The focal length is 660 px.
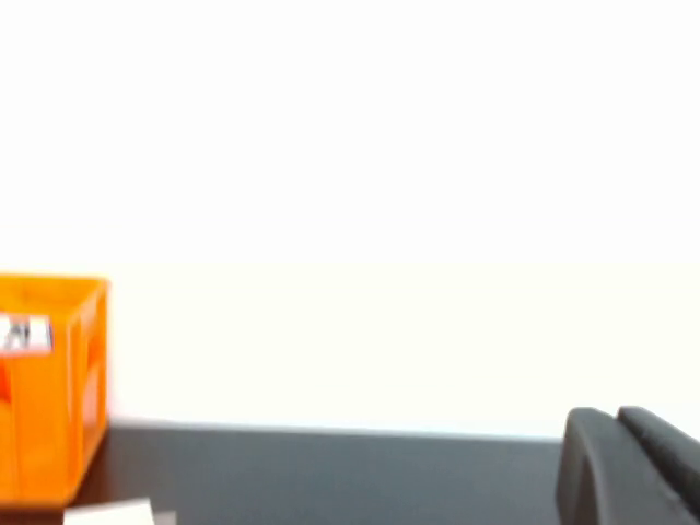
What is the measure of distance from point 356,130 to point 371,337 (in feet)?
0.57

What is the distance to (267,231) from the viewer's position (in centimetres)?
54.0

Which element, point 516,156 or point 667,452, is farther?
point 516,156

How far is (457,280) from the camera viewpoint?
1.821 ft

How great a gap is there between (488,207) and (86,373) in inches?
13.06

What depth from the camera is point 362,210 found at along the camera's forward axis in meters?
0.54

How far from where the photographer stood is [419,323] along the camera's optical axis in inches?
22.18

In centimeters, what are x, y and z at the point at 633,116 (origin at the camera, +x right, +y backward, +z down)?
(22.6, -52.8, -12.7)

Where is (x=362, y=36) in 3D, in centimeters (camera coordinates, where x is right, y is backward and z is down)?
(1.1, -50.5, -18.2)

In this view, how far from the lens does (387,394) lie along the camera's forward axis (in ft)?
1.90

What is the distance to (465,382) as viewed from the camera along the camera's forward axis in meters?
0.58

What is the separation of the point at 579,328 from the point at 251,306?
0.28m

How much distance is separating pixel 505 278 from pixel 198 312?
259mm

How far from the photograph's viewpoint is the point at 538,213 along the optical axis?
54.4 centimetres

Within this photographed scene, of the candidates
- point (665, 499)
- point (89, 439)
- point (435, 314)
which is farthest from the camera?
point (435, 314)

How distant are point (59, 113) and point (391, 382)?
34.4cm

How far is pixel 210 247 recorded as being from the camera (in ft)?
1.78

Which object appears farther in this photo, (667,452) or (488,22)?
(488,22)

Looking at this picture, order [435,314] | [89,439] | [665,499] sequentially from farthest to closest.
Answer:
[435,314], [89,439], [665,499]

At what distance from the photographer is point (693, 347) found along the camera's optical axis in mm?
583

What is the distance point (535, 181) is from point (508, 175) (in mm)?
23

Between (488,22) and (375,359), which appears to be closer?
(488,22)

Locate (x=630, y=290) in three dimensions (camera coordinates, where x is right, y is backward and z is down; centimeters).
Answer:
(23.9, -56.5, 1.1)
